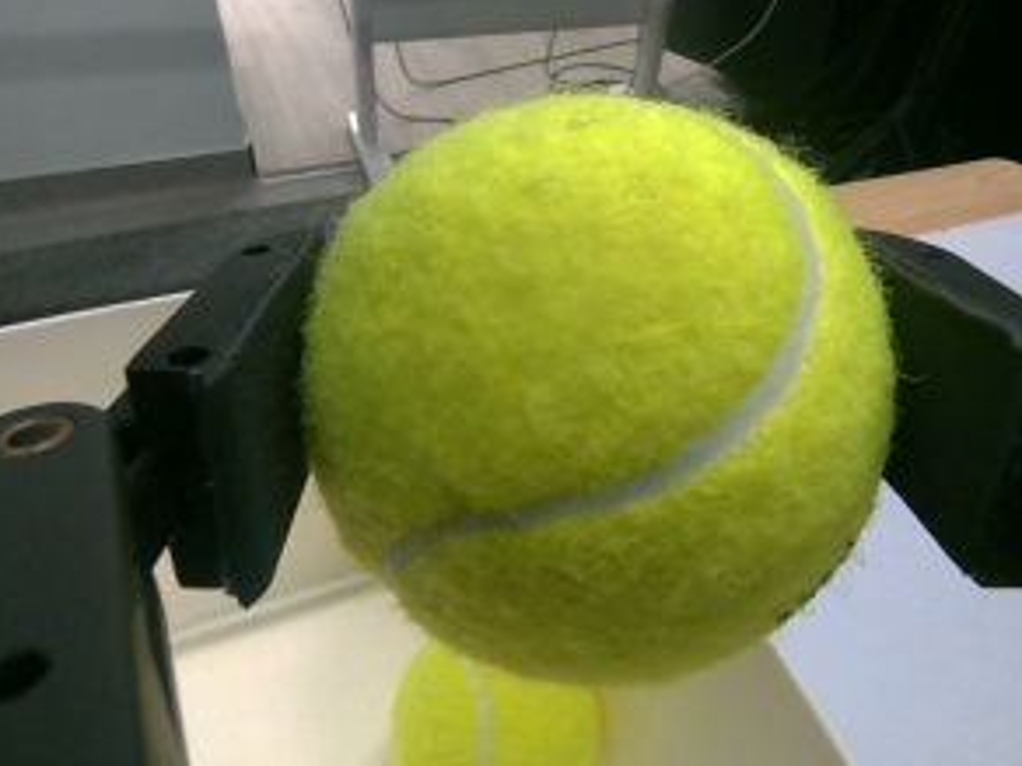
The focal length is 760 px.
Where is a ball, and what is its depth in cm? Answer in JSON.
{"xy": [600, 393], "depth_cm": 5.6}
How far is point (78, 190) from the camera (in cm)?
160.5
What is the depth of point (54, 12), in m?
1.400
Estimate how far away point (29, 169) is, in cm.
156.7
